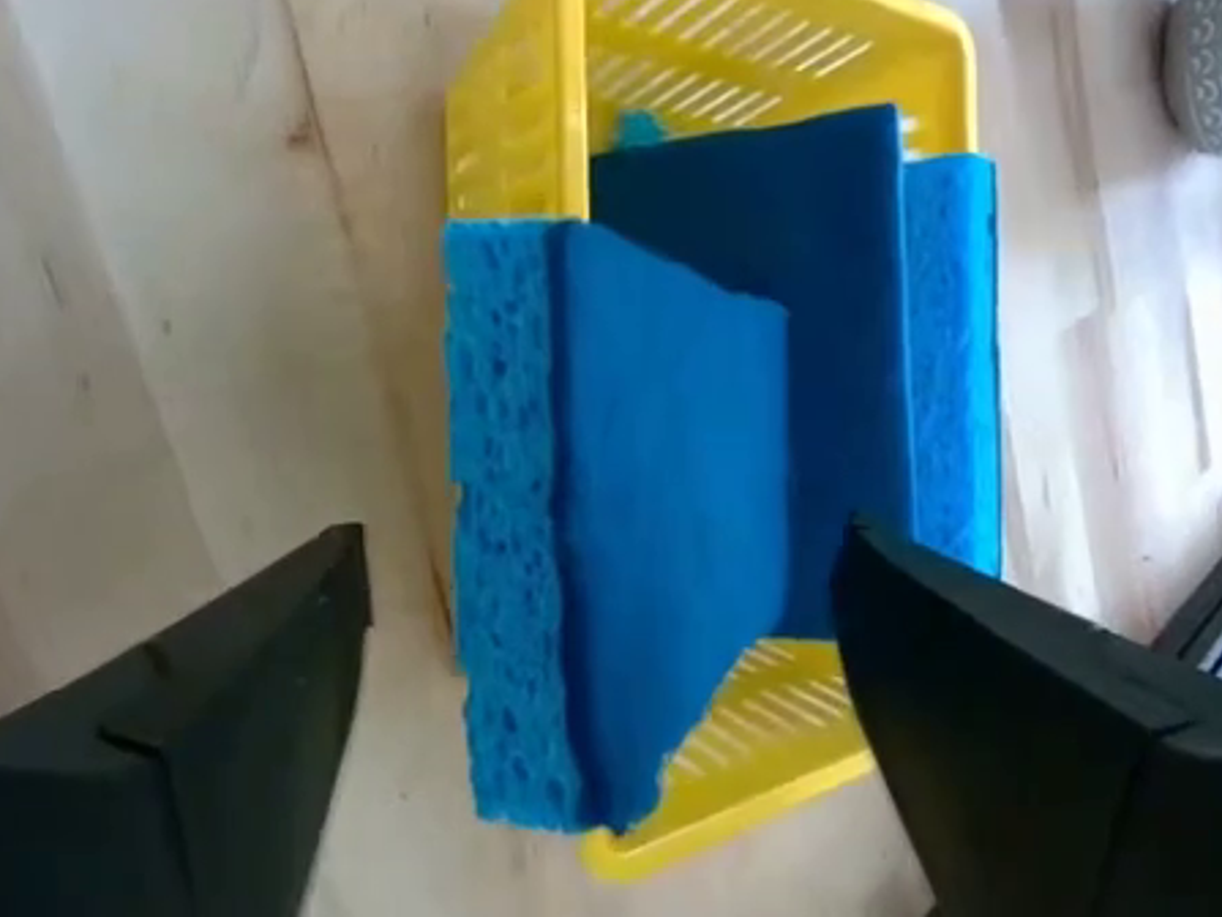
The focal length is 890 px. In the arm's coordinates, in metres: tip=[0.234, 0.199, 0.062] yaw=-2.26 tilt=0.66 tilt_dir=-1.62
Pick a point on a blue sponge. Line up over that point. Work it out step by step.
Blue sponge: pixel (612, 358)
Where the gripper would land: (593, 563)
Offset right in the picture ≈ 0.005 m
Offset up in the picture ≈ 0.027 m
Picture right, in the arm's axes = (cos(yaw), sin(yaw)) = (cos(-2.26), sin(-2.26)) = (-0.636, -0.772)
Picture up, in the arm's axes = (-sin(yaw), cos(yaw)) = (0.772, -0.636)
Move = offset right · picture right + offset up · picture up = 0.005 · (-0.636, -0.772) + 0.027 · (0.772, -0.636) = (0.018, -0.021) m
Goal = tip + move = (0.234, 0.199) + (0.018, -0.021) = (0.252, 0.178) m
Length of the move = √(0.018² + (-0.021)²) = 0.028 m
Already lined up (within 0.02 m)? 0.028 ≥ 0.02, so no
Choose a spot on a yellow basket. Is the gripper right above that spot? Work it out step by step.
Yellow basket: pixel (721, 31)
Where the gripper would land: (593, 563)
Offset right in the picture ≈ 0.061 m
Offset up in the picture ≈ 0.099 m
Picture right, in the arm's axes = (cos(yaw), sin(yaw)) = (cos(-2.26), sin(-2.26)) = (-0.636, -0.772)
Picture up, in the arm's axes = (-sin(yaw), cos(yaw)) = (0.772, -0.636)
Move = offset right · picture right + offset up · picture up = 0.061 · (-0.636, -0.772) + 0.099 · (0.772, -0.636) = (0.038, -0.110) m
Goal = tip + move = (0.234, 0.199) + (0.038, -0.110) = (0.272, 0.089) m
Length of the move = √(0.038² + (-0.110)²) = 0.116 m
Lined up (within 0.02 m)? 0.116 ≥ 0.02, so no
